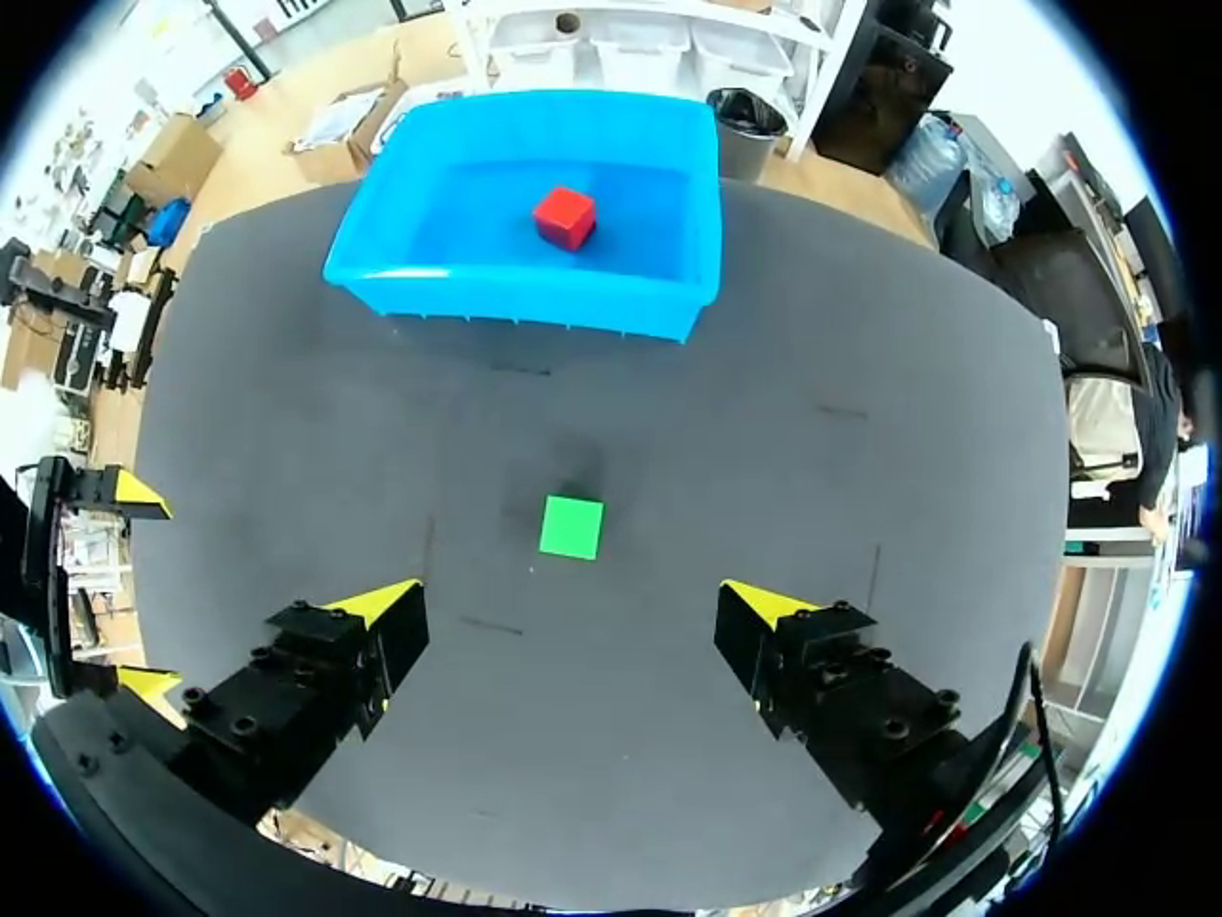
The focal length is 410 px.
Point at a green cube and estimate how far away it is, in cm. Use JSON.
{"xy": [568, 528], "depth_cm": 20.2}
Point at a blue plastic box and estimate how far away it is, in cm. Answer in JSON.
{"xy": [526, 304], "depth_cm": 21.9}
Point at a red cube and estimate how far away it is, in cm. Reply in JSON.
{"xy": [564, 216], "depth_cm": 22.1}
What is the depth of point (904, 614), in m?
0.20
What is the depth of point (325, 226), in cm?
27.6
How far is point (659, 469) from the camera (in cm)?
23.1
